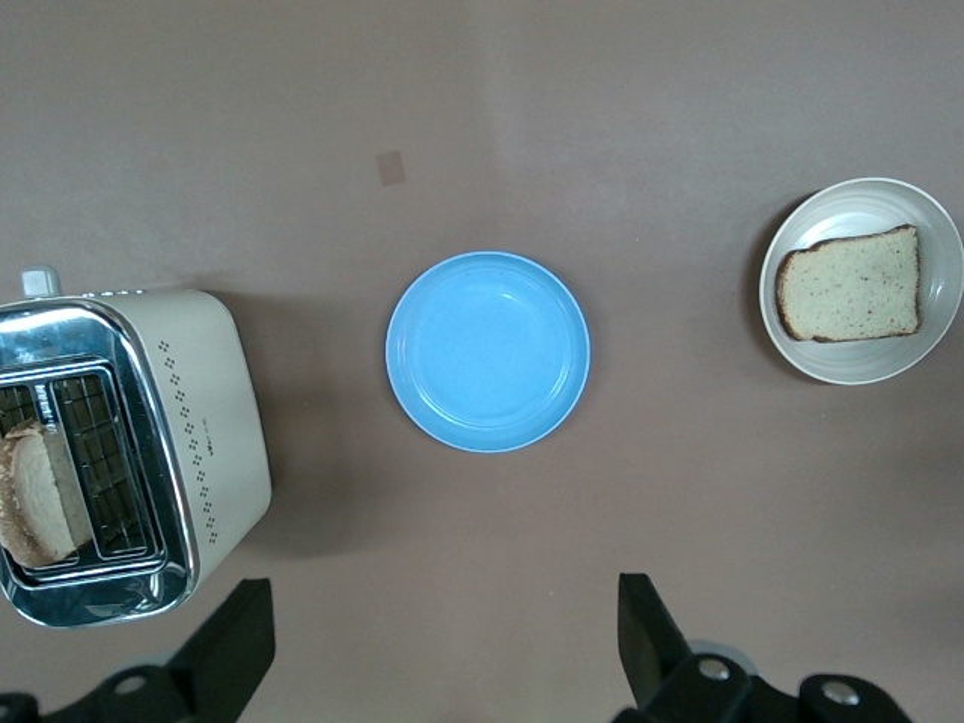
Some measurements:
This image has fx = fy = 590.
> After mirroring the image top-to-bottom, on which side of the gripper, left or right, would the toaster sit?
Left
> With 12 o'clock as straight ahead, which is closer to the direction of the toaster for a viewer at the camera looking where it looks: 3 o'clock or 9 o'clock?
9 o'clock
